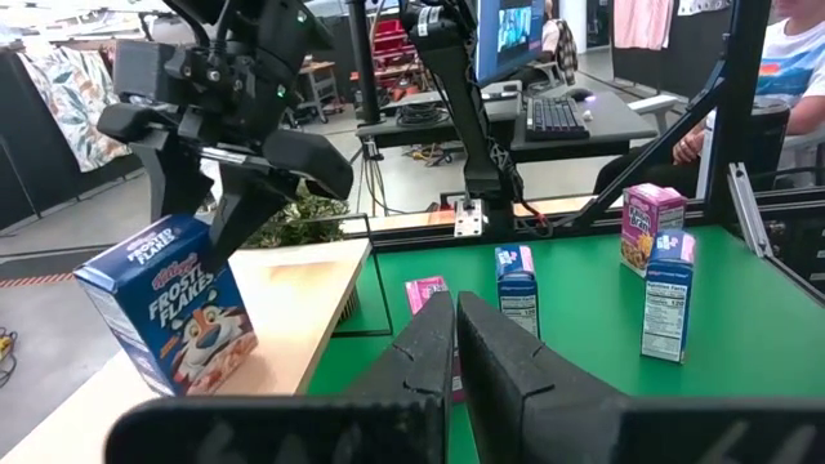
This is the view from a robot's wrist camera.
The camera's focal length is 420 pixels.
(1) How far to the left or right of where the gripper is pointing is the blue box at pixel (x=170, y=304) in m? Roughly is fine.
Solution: 0.17 left
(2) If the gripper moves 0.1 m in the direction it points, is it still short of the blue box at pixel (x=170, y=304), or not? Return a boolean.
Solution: True
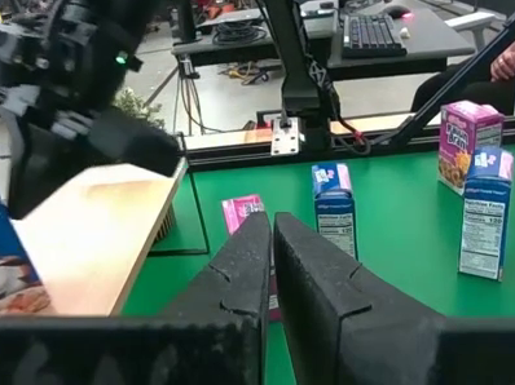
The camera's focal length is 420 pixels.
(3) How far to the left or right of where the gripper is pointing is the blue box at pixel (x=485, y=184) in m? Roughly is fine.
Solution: 0.24 right
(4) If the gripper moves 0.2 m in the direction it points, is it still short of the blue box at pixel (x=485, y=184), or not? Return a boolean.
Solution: True
